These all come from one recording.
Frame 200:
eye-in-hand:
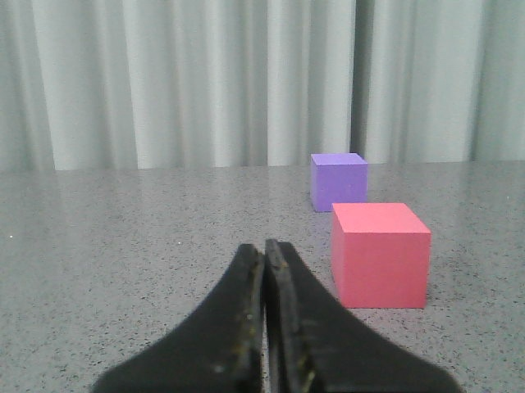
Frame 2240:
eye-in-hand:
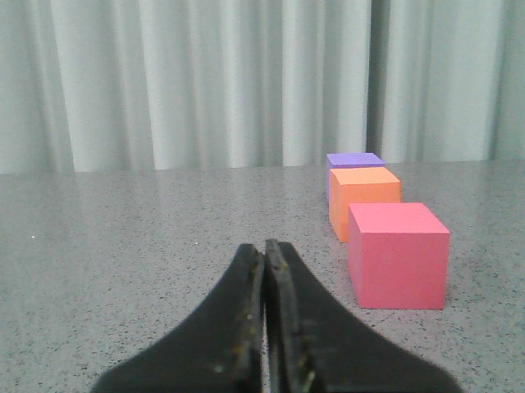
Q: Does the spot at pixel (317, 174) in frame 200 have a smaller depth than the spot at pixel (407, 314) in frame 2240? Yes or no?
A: No.
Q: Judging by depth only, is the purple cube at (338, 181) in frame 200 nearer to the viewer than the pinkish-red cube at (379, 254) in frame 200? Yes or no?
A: No.
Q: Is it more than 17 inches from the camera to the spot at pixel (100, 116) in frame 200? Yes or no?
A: Yes.
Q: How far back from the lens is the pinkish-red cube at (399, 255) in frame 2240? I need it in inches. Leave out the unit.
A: 11.1
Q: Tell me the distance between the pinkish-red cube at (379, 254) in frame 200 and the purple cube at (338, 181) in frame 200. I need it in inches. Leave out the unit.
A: 7.9
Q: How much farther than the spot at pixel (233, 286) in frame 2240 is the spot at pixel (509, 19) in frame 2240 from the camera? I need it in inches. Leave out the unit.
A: 23.1
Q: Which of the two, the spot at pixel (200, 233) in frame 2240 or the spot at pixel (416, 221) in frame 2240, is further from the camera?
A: spot at pixel (200, 233) in frame 2240
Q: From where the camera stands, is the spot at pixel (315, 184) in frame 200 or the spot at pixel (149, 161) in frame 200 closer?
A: spot at pixel (315, 184) in frame 200
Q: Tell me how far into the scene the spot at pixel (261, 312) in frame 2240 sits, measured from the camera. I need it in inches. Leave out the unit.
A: 3.9
